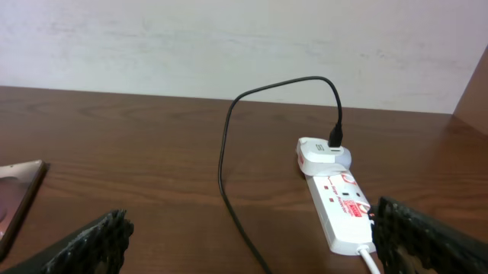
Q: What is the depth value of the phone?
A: 32.9 cm
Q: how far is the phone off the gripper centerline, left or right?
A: 29.8 cm to the left
